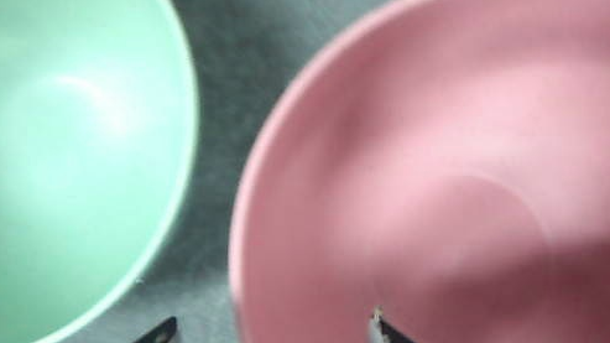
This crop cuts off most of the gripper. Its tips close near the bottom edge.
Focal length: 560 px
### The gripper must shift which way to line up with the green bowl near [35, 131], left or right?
Left

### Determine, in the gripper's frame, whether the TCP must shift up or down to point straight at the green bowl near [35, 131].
Up

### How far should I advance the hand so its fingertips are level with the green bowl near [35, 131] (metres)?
0.122 metres

